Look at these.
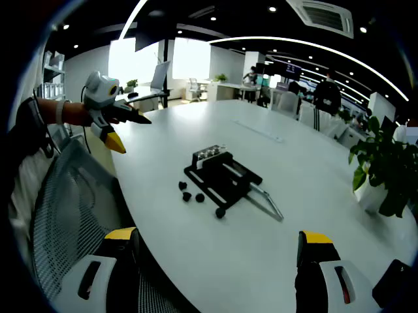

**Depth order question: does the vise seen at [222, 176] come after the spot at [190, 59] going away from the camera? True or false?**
False.

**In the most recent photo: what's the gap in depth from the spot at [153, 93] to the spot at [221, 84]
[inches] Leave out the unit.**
104.2

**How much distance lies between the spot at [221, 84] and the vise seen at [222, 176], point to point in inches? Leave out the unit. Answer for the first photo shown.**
154.3

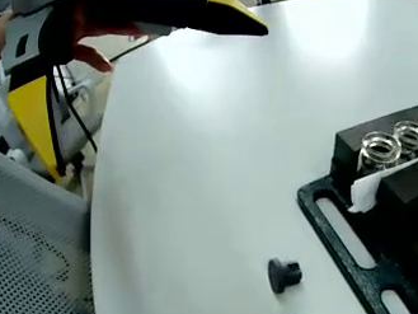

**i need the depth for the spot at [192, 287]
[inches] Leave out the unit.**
5.8

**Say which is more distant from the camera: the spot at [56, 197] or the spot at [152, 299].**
spot at [56, 197]

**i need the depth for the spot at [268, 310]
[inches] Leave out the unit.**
4.8

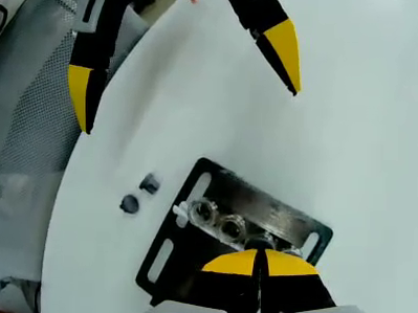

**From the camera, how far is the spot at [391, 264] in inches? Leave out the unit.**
5.7

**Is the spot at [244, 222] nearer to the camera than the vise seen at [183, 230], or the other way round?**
spot at [244, 222]

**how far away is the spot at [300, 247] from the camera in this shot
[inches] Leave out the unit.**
5.3

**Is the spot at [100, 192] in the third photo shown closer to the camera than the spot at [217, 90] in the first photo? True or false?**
True.

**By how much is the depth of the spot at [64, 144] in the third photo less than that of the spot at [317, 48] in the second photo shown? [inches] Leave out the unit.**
2.7

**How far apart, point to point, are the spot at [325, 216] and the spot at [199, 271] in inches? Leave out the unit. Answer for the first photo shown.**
12.1

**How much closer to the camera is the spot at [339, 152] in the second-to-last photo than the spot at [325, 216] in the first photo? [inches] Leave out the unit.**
4.2

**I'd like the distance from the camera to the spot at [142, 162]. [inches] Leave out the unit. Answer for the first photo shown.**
14.1

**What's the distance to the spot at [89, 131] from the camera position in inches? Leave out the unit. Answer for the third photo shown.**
6.0

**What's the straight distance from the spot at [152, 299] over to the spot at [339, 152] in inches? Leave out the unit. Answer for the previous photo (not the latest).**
5.7

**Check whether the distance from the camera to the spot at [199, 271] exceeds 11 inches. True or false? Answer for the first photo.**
False.

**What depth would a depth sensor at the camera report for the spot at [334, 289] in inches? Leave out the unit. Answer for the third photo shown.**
6.2

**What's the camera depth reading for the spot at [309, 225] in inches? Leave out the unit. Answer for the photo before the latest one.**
5.9

